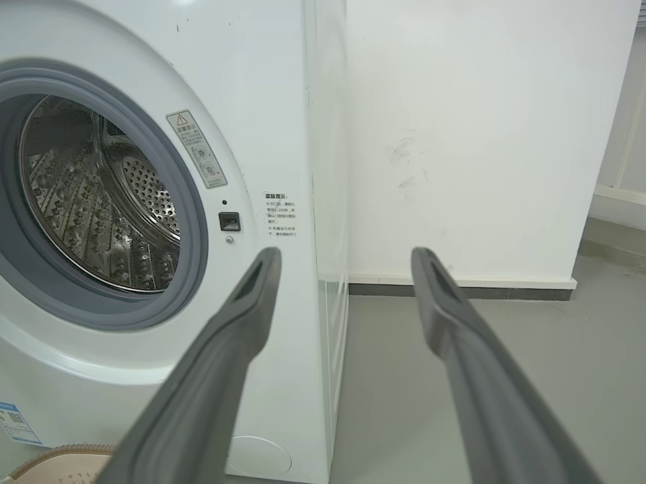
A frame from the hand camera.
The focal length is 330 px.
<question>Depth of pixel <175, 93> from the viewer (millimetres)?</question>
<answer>about 329 mm</answer>
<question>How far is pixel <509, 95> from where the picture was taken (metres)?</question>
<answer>about 0.805 m</answer>
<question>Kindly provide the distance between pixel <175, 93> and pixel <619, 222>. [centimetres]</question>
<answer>about 177.0 cm</answer>
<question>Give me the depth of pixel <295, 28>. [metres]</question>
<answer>about 0.275 m</answer>
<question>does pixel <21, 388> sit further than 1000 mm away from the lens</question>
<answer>nope</answer>
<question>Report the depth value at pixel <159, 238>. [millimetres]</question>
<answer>about 843 mm</answer>
